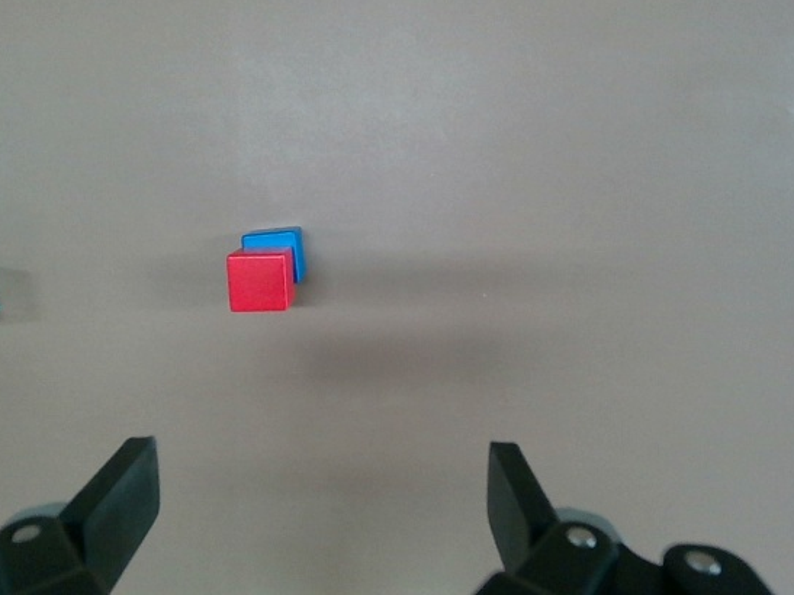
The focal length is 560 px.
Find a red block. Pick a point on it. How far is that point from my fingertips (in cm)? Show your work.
Where the fingertips would meet: at (328, 453), depth: about 16.4 cm
Red block: at (260, 275), depth: about 46.9 cm
Forward = object depth - fingertip depth = 46.9 - 16.4 = 30.5 cm
Right of the fingertips: about -7.7 cm
Down from the fingertips: about -3.8 cm
Total distance = sqrt(forward^2 + right^2 + down^2) = sqrt(30.5^2 + (-7.7)^2 + (-3.8)^2) = 31.7 cm
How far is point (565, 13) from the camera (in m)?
0.532
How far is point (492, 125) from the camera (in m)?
0.546
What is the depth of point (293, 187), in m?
0.555
